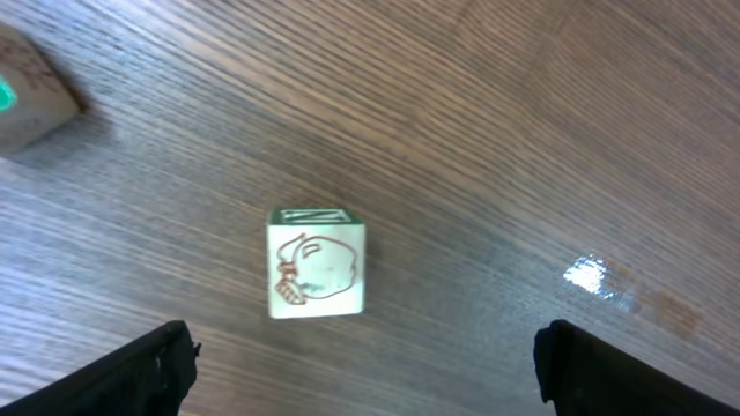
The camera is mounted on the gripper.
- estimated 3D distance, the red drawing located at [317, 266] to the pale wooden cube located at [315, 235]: 1.0 centimetres.
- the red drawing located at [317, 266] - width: 2.4 centimetres.
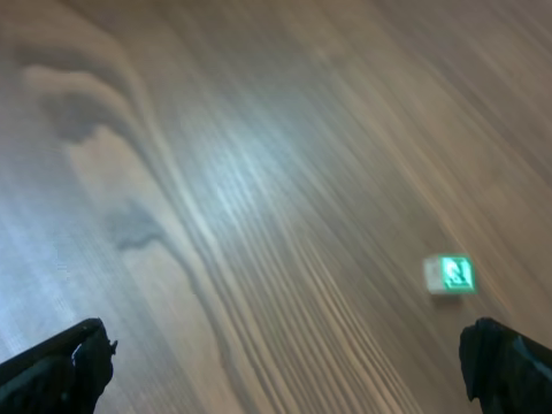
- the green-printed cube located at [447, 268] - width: 4.3 centimetres.
